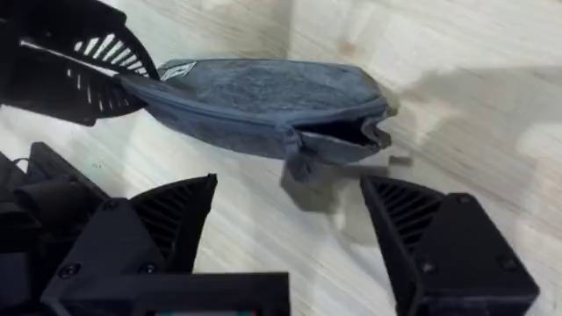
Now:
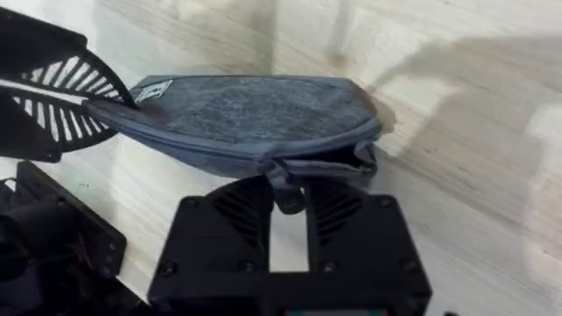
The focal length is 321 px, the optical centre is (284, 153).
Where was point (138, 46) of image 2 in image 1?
[161, 34]
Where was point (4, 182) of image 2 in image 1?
[17, 162]
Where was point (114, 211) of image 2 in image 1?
[124, 191]
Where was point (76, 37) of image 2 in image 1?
[118, 14]
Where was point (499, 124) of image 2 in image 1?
[493, 109]
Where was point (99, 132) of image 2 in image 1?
[127, 104]
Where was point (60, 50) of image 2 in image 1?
[101, 26]
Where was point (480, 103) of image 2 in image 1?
[476, 89]
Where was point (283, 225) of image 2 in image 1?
[289, 204]
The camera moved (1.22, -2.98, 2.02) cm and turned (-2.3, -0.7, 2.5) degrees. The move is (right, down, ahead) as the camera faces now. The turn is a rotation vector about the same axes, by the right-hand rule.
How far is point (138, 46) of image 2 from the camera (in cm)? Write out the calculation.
Match in image 1: (161, 34)
Lens distortion: small
Corrected for the turn = (161, 34) rotated by (2.3, 0.7, -2.5) degrees = (158, 25)
Shift in y = 25 - 46 = -21 px
Pixels from centre = 25 - 153 = -128 px
Depth = (focal length × move down - pixels from centre × move ahead) / shift = (321 × (-2.98) - (-128) × 2.02) / (-21) = (-956.58 - (-258.56)) / (-21) = -698.02 / (-21) = 33.2 cm
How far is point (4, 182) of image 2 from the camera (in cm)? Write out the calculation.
Match in image 1: (17, 162)
Lens distortion: small
Corrected for the turn = (17, 162) rotated by (2.3, 0.7, -2.5) degrees = (24, 161)
Shift in y = 161 - 182 = -21 px
Pixels from centre = 161 - 153 = 8 px
Depth = (focal length × move down - pixels from centre × move ahead) / shift = (321 × (-2.98) - 8 × 2.02) / (-21) = (-956.58 - 16.16) / (-21) = -972.74 / (-21) = 46.3 cm
